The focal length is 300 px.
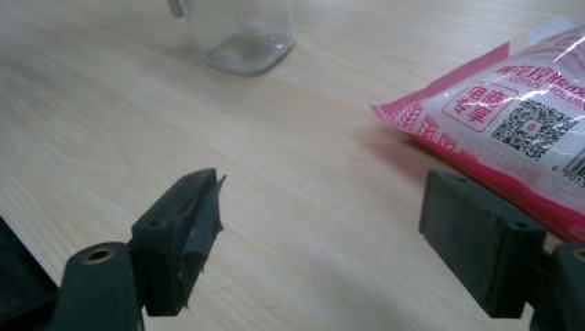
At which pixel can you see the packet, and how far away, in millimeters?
[511,131], 131 millimeters

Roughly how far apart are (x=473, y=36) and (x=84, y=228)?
31.4 cm

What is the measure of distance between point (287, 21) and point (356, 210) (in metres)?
0.181

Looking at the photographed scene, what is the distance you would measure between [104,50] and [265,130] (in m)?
0.213

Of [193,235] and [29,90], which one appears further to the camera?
[29,90]

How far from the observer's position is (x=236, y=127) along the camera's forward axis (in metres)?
0.208

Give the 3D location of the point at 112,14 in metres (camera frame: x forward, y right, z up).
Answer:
(0.347, -0.209, 0.178)

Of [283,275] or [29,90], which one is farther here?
[29,90]

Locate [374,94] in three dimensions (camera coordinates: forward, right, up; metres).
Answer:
(0.214, 0.060, 0.052)

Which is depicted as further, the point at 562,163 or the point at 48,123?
the point at 48,123

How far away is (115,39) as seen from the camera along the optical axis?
30.7 centimetres

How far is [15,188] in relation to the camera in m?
0.193

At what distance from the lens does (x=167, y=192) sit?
0.082m

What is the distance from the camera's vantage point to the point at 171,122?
0.714ft

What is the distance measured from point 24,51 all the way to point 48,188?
21.8 cm

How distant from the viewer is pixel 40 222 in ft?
0.572

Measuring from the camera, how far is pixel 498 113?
13.6 cm

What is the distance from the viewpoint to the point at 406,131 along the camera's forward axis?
16.9cm
